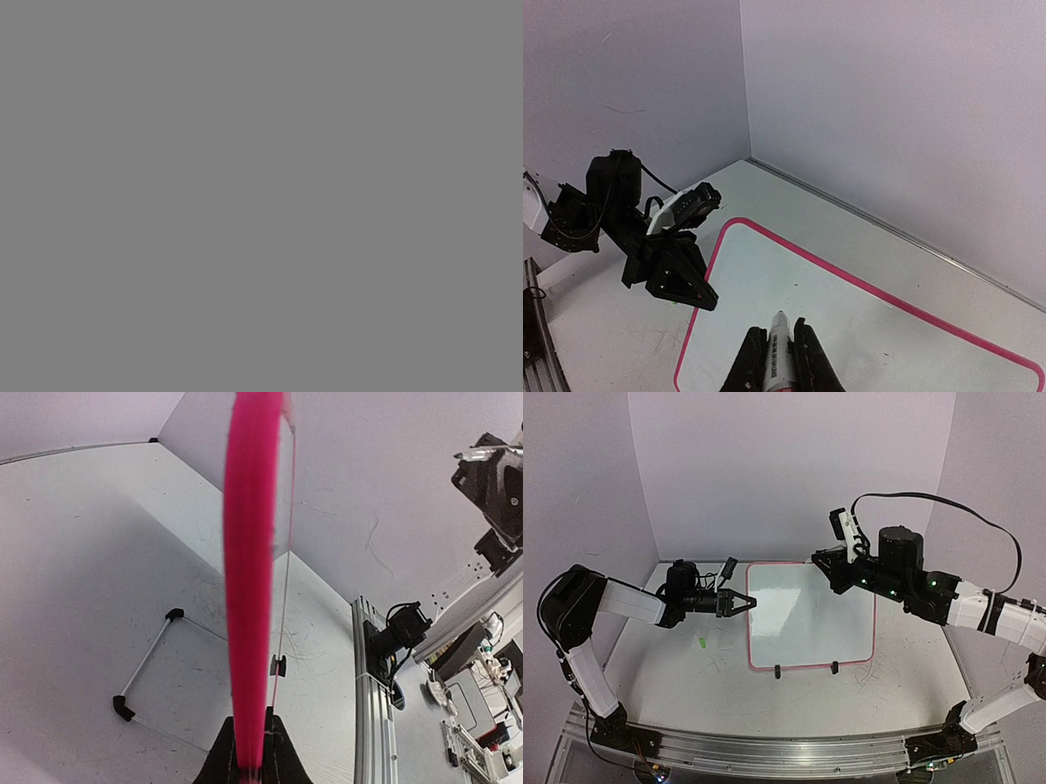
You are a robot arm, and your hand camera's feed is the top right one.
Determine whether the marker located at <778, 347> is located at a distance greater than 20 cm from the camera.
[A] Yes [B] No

[B] No

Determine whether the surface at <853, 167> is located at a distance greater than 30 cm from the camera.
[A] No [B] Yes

[B] Yes

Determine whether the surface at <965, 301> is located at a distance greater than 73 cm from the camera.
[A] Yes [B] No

[B] No

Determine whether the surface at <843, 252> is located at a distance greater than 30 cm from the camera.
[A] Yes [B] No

[A] Yes

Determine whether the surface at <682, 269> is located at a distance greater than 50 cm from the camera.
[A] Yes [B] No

[B] No

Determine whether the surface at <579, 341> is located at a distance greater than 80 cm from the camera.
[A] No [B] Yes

[A] No

